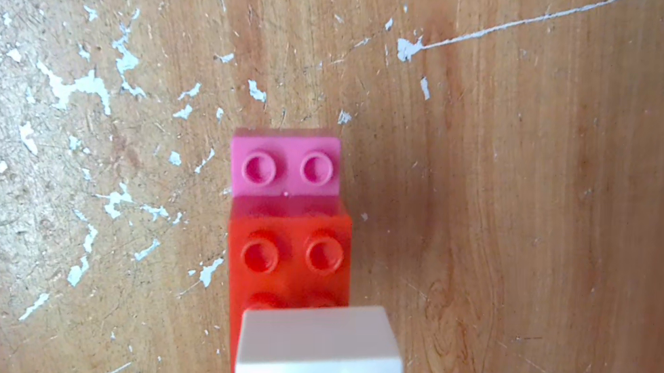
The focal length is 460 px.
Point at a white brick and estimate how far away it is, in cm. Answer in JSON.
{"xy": [317, 353], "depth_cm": 8.8}
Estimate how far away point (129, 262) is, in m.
0.230
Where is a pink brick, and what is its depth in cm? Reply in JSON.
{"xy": [286, 163], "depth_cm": 13.0}
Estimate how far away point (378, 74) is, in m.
0.224
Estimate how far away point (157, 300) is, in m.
0.237
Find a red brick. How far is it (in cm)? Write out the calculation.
Pixel: (289, 257)
Edge pixels: (229, 284), (349, 284)
Span in the image = 349 - 229 = 120 px
Real span ~ 3.1 cm
Distance = focal length * real span / span in the image = 460 * 3.1 / 120 = 11.9 cm
